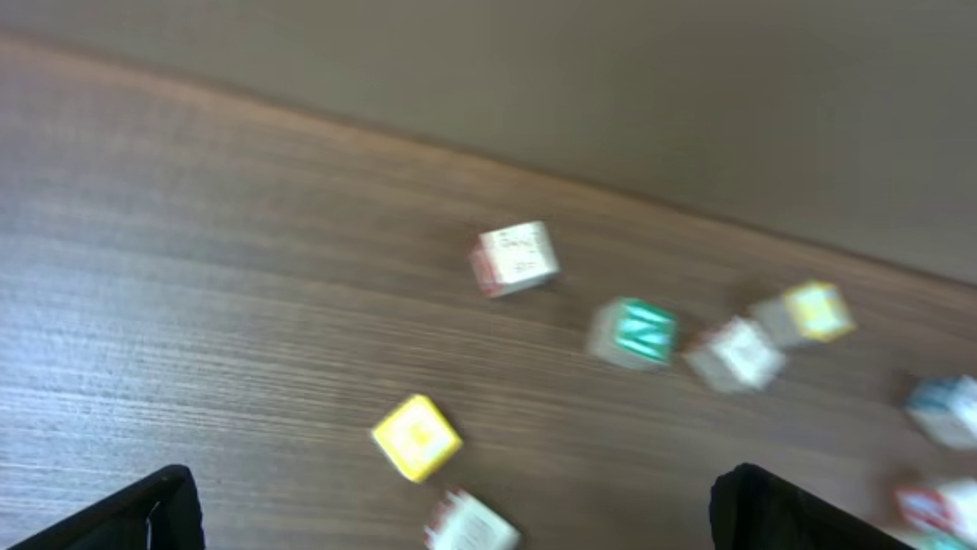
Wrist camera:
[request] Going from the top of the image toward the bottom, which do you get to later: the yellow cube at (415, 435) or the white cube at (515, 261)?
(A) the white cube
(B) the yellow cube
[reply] B
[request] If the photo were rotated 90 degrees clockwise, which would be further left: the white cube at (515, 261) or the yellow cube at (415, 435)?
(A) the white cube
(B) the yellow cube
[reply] B
